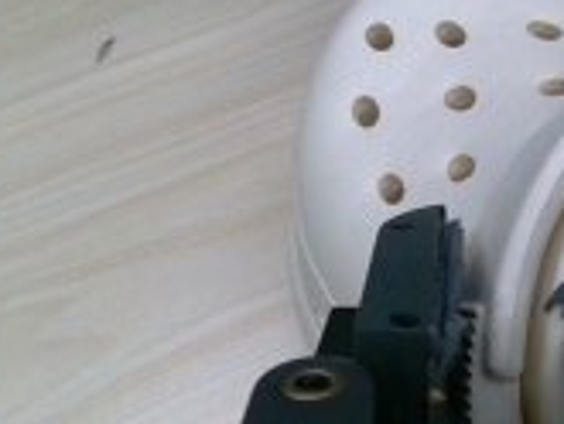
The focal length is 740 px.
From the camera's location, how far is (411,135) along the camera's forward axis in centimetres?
15.9

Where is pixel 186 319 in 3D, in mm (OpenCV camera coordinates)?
(-26, 32, 229)

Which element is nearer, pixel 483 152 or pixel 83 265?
pixel 483 152

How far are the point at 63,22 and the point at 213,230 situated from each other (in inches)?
6.21

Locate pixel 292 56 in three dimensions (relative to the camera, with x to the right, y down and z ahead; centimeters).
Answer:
(0.5, -5.9, 28.9)

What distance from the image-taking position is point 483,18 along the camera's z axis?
16.6cm

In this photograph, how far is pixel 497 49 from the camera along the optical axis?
15.9 centimetres

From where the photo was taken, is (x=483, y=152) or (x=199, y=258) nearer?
(x=483, y=152)

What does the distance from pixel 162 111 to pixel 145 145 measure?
0.02m

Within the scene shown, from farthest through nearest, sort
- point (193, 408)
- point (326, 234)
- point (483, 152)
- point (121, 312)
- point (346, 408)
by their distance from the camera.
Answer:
point (121, 312) > point (193, 408) > point (326, 234) > point (483, 152) > point (346, 408)

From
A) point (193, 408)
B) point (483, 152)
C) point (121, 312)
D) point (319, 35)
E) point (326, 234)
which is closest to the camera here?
point (483, 152)

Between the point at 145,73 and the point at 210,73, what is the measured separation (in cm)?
2.9

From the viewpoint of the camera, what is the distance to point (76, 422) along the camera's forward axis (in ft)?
0.72

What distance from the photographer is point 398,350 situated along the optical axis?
77 millimetres

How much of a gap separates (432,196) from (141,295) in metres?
0.12

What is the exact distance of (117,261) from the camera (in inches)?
10.00

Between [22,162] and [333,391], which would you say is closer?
[333,391]

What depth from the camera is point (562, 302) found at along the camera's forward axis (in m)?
0.08

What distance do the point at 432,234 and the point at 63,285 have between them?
182 mm

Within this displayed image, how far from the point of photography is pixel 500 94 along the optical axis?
15.2cm

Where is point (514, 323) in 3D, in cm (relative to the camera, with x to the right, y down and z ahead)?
(2.7, 1.3, 8.4)

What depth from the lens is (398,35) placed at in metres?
0.17
